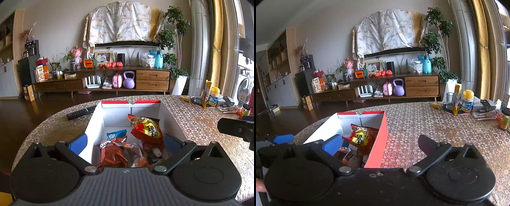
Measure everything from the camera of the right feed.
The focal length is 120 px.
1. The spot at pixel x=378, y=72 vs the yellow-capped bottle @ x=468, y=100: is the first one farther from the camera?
yes
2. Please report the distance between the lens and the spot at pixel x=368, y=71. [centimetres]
about 202.6 cm
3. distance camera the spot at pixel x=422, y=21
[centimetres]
about 135.3 cm
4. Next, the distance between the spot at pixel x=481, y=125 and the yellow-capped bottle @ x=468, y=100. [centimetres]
about 14.3 cm
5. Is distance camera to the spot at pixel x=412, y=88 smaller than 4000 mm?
yes
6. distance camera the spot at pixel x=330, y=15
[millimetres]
about 1690 mm
